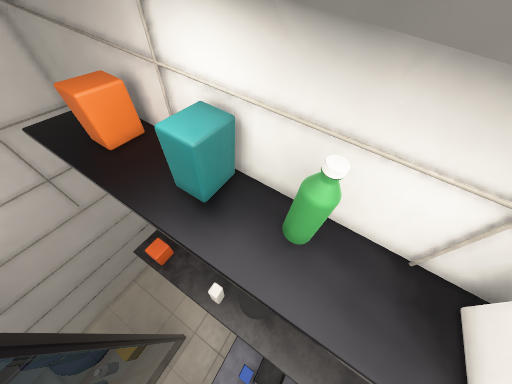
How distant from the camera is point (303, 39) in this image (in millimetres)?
258

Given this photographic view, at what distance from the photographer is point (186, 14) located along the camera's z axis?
32.1cm

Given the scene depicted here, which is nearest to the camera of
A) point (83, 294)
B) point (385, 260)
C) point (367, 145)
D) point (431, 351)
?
point (367, 145)

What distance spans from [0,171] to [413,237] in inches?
61.28

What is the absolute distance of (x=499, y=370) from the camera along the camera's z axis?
0.885 feet

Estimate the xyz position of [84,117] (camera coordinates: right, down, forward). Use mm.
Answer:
(-426, -185, 460)

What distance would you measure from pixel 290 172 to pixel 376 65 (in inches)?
9.50

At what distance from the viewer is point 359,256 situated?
1.356 feet

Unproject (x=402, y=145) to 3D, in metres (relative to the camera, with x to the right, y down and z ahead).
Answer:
(0.220, -0.070, 0.278)

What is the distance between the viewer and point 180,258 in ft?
3.492

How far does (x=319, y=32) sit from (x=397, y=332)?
50.0 cm

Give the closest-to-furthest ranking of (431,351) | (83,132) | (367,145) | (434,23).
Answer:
(434,23) → (367,145) → (431,351) → (83,132)

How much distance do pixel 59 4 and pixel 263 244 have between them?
0.798 metres

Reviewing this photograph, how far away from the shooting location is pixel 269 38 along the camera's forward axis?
0.279m

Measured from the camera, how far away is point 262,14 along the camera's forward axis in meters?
0.264

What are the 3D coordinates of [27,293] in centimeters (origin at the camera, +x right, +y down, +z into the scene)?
(-144.5, 64.2, 117.2)

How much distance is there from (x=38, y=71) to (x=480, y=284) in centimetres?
160.3

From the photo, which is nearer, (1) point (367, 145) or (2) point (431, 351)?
(1) point (367, 145)

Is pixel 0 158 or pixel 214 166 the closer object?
pixel 214 166

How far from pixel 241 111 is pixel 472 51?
0.326 meters

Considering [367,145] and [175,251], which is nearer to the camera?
[367,145]

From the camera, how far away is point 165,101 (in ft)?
1.604

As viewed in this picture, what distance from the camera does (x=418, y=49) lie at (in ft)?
0.684
